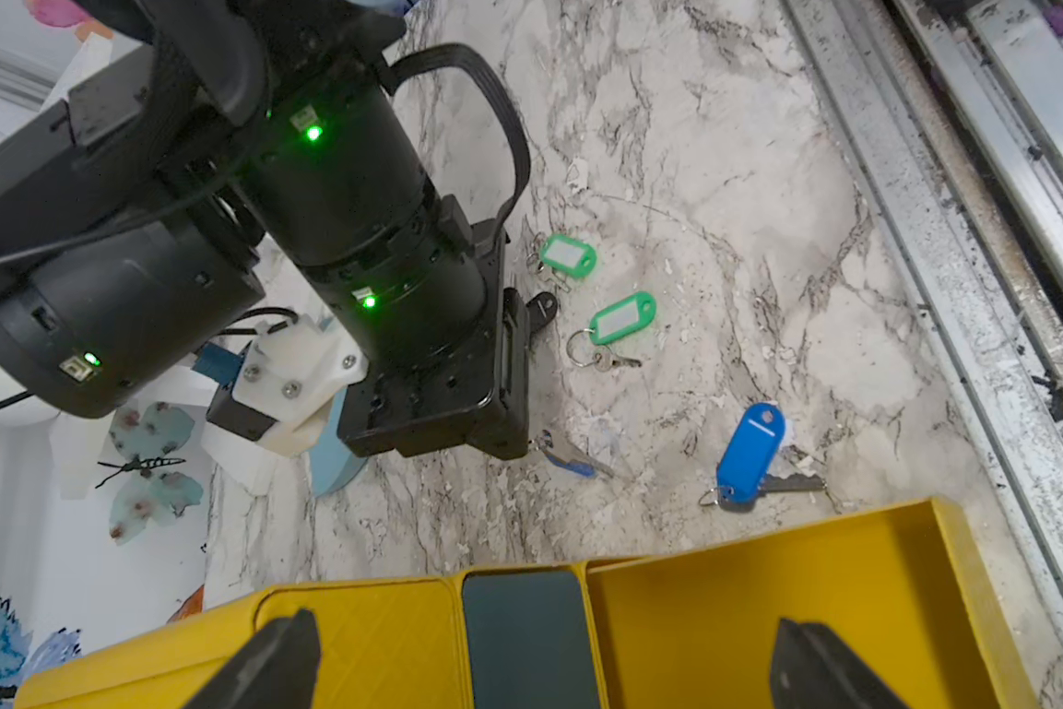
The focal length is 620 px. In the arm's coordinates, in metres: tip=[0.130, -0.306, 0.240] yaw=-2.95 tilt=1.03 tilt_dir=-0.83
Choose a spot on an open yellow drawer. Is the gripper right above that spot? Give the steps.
Open yellow drawer: at (793, 592)
Where the gripper would land: (903, 575)
Offset right in the image ~ -0.046 m
Offset up in the image ~ -0.007 m
Image right, in the arm's axes = (cos(yaw), sin(yaw)) = (cos(-2.95), sin(-2.95)) = (-0.982, -0.190)
Image up, in the arm's axes = (-sin(yaw), cos(yaw)) = (0.190, -0.982)
Move = offset right * image right + offset up * image up = -0.046 * (-0.982, -0.190) + (-0.007) * (0.190, -0.982) = (0.044, 0.016) m
Goal = tip + move = (0.130, -0.306) + (0.044, 0.016) = (0.174, -0.290) m
Distance to move = sqrt(0.044**2 + 0.016**2) = 0.047 m
Lined up (within 0.02 m)? 0.047 >= 0.02, so no
